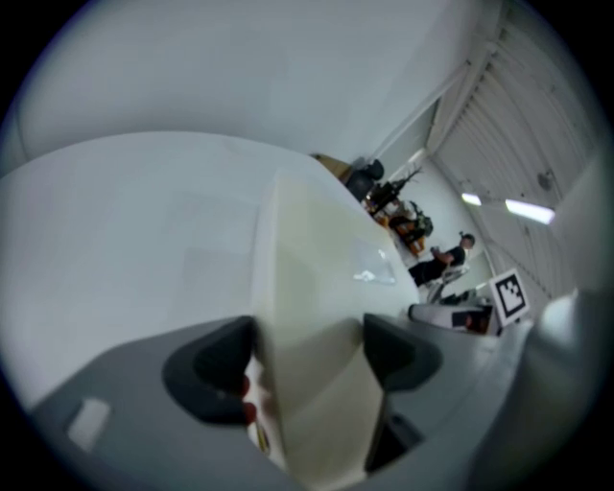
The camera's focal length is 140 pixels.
Which is nearest the camera out of point 350,169 and point 408,188? -> Point 350,169.
Tell which is farther away: point 215,138 or point 239,265. -> Point 215,138.
What's the distance to point 382,160 from the camera position? -> 190 cm.
